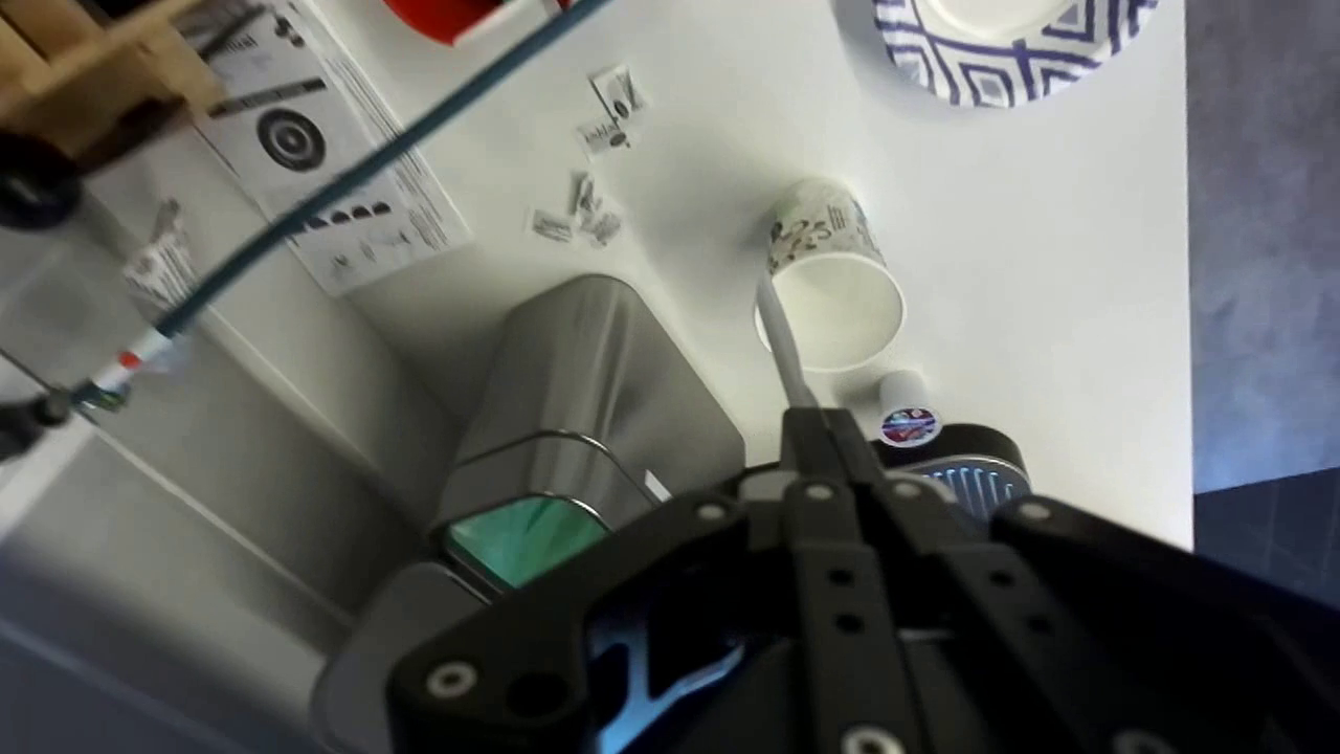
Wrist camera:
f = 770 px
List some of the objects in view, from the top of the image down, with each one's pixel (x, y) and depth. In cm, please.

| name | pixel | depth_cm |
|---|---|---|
| small sugar packet | [624, 102] | 49.3 |
| small sugar packet | [599, 137] | 51.1 |
| small sugar packet | [554, 227] | 56.0 |
| paper cup | [841, 302] | 51.7 |
| metal trash can | [589, 416] | 48.0 |
| paper cup | [909, 420] | 60.1 |

